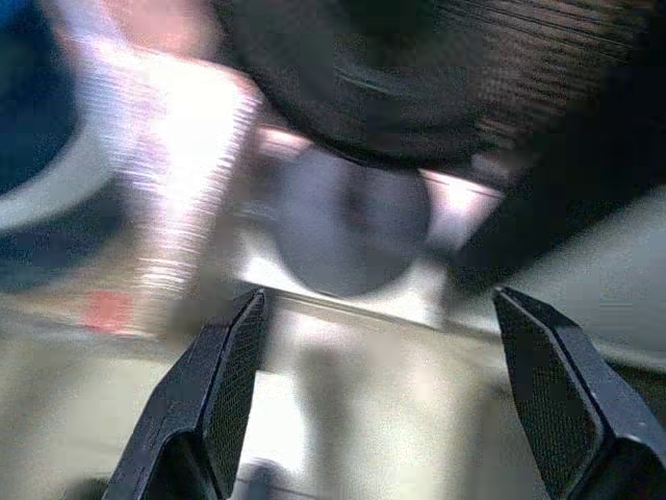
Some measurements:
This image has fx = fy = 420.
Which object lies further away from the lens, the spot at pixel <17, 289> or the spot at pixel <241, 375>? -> The spot at pixel <17, 289>.
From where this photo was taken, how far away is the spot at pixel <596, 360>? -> Around 7.9 cm.
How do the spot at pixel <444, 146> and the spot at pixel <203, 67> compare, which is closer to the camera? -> The spot at pixel <444, 146>.
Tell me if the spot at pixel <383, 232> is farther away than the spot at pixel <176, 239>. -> Yes.
